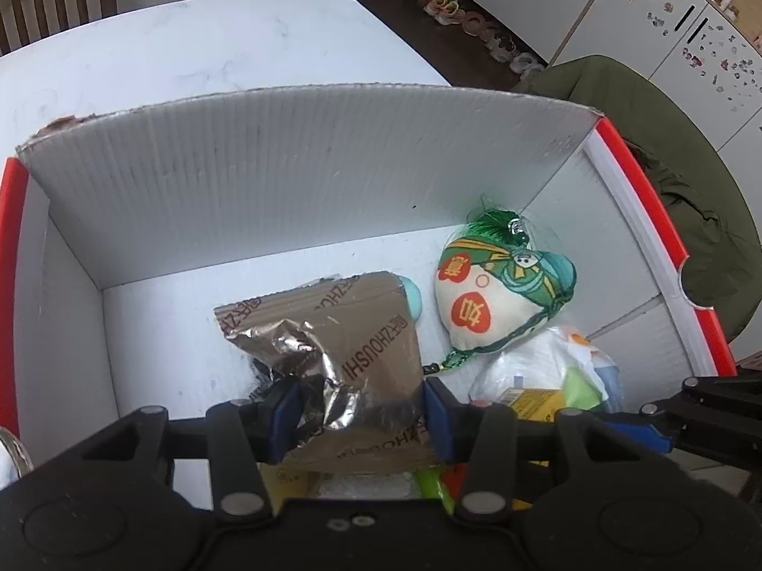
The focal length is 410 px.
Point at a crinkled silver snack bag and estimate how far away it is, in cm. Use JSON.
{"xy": [347, 336], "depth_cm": 14.0}
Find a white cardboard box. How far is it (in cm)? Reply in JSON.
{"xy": [133, 221], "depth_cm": 15.6}
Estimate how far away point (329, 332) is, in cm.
13.9
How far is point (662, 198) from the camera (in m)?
0.48
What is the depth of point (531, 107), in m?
0.17
